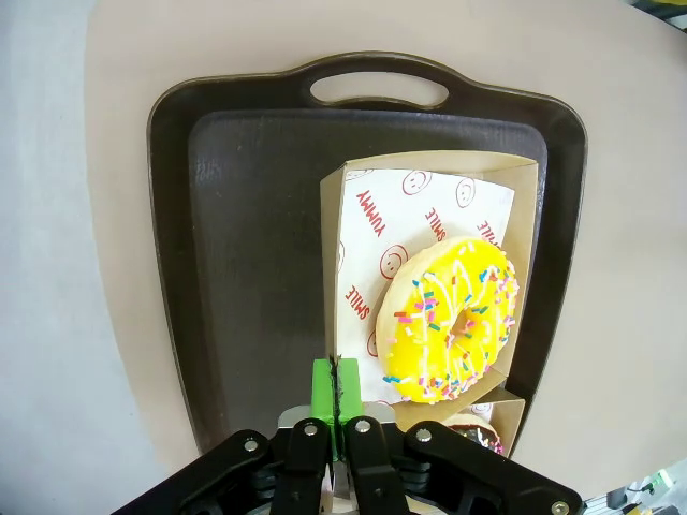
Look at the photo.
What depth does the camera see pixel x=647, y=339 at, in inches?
The camera is 12.1in from pixel x=647, y=339.
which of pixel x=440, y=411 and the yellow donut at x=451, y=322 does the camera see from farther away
Pixel x=440, y=411 is the more distant one.
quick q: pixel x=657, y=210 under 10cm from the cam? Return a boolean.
False
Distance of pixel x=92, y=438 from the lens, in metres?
Depth: 1.420m.
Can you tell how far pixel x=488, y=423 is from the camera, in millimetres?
It's roughly 297mm from the lens.
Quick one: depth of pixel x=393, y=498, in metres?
Its depth is about 0.075m.
